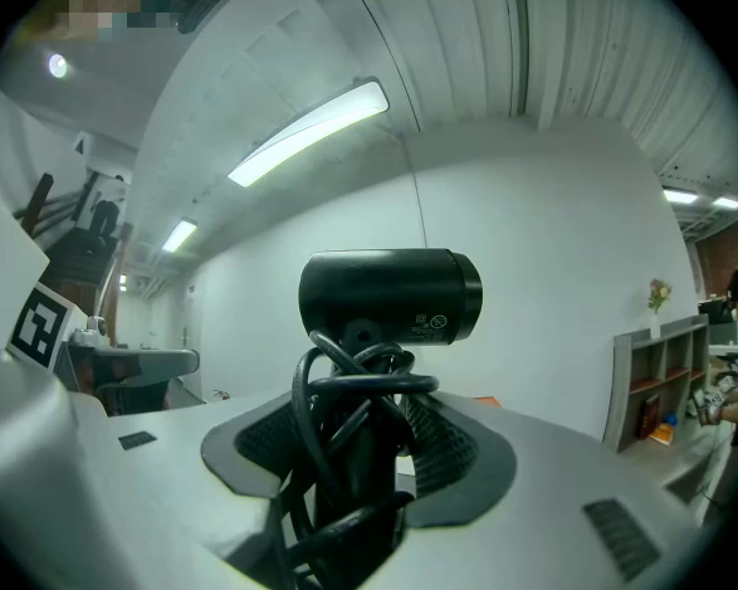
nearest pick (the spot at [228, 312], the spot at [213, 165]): spot at [213, 165]
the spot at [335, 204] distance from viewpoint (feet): 4.6
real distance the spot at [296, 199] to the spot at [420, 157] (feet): 3.8
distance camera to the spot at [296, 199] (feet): 5.3
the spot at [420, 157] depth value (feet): 3.8
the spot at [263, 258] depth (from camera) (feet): 5.5
